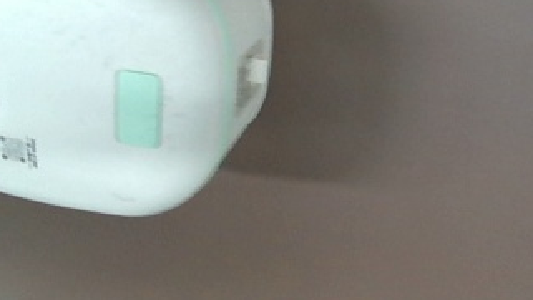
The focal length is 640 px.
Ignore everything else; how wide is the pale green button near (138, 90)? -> about 2.5 centimetres
